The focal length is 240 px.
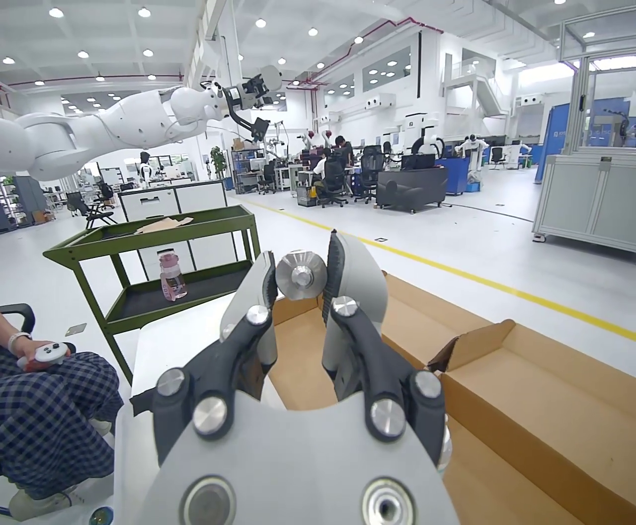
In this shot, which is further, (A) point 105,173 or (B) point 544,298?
(A) point 105,173

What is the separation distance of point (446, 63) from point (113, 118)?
232.02 inches

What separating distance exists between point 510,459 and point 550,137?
524.9cm

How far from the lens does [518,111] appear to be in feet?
14.687

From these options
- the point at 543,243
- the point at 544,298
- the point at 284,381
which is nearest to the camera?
the point at 284,381

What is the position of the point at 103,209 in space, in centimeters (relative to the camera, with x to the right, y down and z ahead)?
(-422.1, -86.6, 465.8)

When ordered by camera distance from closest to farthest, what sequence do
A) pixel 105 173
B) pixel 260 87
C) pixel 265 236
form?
pixel 260 87 < pixel 265 236 < pixel 105 173

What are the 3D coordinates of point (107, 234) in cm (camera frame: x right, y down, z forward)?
(-85.8, -7.3, 97.1)

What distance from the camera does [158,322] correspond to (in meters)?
0.636

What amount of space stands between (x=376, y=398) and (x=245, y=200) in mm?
5820

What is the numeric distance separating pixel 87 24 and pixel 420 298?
22.624 ft

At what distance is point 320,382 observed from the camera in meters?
0.418

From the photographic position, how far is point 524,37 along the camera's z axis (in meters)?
3.415

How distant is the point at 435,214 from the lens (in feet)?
10.201

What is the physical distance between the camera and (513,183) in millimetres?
4334

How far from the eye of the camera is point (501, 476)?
254 mm

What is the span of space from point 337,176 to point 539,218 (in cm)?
295.0

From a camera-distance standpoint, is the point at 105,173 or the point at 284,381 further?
the point at 105,173

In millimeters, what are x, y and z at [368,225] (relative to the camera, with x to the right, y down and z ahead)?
(733, -339, 3011)

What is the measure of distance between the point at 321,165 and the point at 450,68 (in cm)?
320.5

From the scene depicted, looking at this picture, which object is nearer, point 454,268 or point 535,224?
point 454,268

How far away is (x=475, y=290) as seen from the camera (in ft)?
4.991

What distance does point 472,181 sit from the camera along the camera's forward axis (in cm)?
398.6
